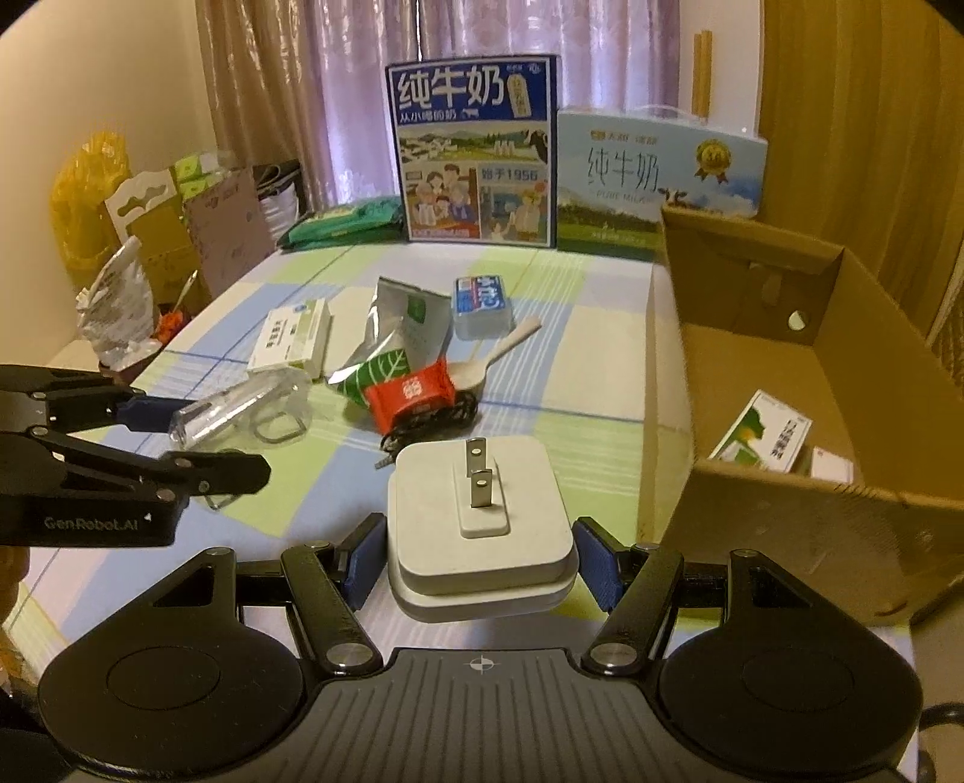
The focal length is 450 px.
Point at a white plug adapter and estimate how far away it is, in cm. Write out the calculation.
Position in the image: (480, 531)
Endpoints: (388, 536), (568, 520)
Size in pixels = √((568 − 388)² + (536 − 520)²) = 181 px
Actual size ≈ 5.1 cm
Depth = focal length × actual size ÷ size in pixels = 450 × 5.1 ÷ 181 = 12.7 cm
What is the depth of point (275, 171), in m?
1.329
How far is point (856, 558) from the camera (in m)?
0.153
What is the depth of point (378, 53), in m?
1.138
